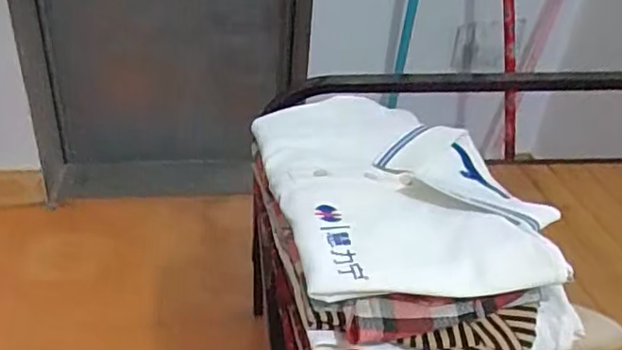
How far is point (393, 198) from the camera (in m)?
0.554
